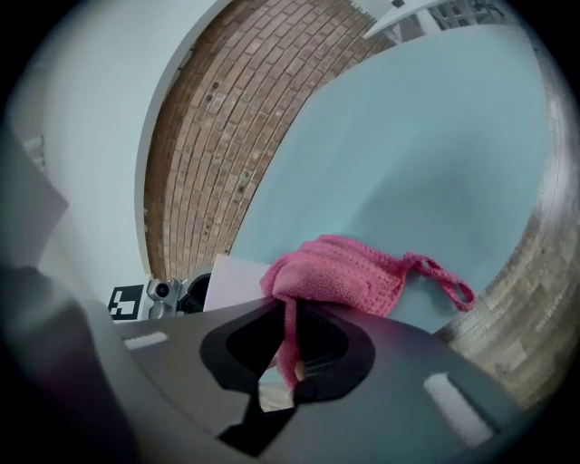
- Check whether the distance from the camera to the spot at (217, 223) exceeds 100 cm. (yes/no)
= No
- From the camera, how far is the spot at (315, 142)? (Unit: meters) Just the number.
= 0.242
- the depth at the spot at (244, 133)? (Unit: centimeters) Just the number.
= 58.6
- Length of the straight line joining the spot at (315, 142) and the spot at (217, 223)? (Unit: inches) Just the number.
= 32.2
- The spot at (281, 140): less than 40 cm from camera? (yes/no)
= No
